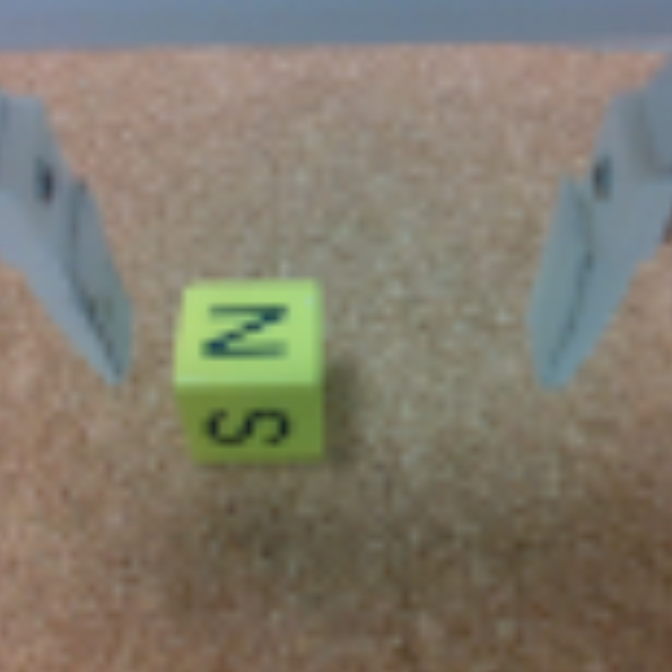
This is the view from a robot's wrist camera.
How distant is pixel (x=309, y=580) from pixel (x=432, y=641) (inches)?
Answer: 1.3 in.
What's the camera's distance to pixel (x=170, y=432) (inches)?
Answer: 10.0 in.
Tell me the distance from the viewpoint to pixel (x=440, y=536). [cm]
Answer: 23.1 cm.
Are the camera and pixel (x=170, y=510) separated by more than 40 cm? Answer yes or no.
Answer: No.
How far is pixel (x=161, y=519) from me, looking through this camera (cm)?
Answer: 23.5 cm.
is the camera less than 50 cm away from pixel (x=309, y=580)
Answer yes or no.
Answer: Yes.
